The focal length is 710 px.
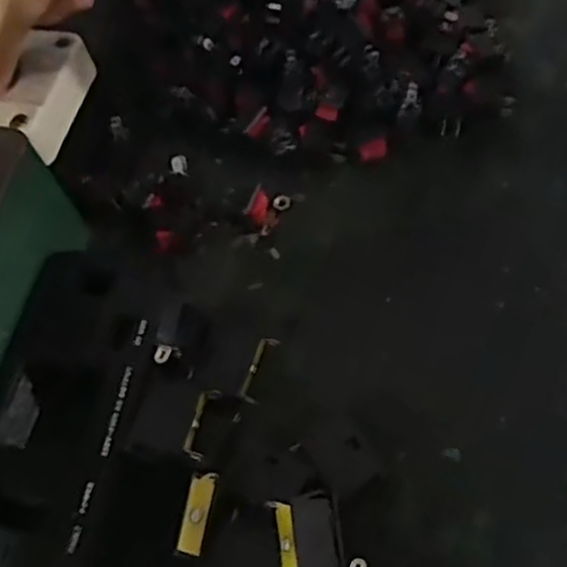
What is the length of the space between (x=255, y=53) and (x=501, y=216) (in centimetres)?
15.6

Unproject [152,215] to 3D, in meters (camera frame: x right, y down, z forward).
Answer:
(-0.061, -0.031, 0.347)

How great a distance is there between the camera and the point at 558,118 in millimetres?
352

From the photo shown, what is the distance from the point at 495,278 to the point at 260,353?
10.9cm

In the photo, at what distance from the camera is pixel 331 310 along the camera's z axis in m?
0.312

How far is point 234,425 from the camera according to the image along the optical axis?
289mm

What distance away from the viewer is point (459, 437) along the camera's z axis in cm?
27.6

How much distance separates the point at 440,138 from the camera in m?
0.343

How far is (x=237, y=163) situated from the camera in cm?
36.5

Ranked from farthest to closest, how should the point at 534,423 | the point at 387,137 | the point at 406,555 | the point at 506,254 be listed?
the point at 387,137 > the point at 506,254 > the point at 534,423 > the point at 406,555

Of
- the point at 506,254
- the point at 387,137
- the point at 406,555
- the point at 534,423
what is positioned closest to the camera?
the point at 406,555

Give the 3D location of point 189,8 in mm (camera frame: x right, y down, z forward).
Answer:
(-50, -150, 414)

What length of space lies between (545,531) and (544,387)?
2.30 inches

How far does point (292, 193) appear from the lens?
0.351 metres

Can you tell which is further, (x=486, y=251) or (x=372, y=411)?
(x=486, y=251)

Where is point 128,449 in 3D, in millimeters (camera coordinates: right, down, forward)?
(-57, 62, 268)

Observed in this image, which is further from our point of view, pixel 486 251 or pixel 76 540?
pixel 486 251

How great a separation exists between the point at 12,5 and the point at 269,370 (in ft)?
0.561

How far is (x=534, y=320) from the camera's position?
0.298 meters

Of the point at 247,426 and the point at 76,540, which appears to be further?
the point at 247,426

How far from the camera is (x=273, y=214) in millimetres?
349

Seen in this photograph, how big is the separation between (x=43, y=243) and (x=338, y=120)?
148mm

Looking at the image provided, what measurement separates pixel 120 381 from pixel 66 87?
0.471 ft
